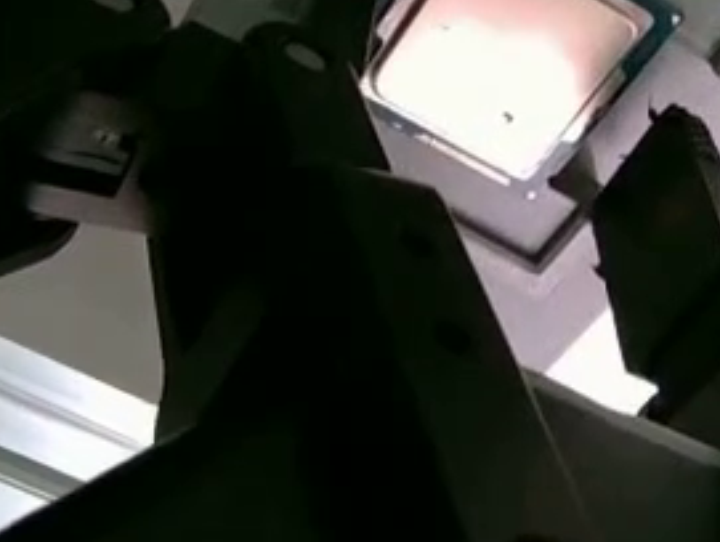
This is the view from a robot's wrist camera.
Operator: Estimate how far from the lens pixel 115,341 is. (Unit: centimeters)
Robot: About 20.3 cm.
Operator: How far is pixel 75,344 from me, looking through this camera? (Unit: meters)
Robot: About 0.204 m.
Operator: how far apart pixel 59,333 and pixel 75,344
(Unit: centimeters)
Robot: About 0.4 cm.
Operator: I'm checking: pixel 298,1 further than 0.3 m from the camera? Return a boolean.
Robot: False
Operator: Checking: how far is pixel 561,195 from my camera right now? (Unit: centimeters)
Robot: About 16.2 cm.
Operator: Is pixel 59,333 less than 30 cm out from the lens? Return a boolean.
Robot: True
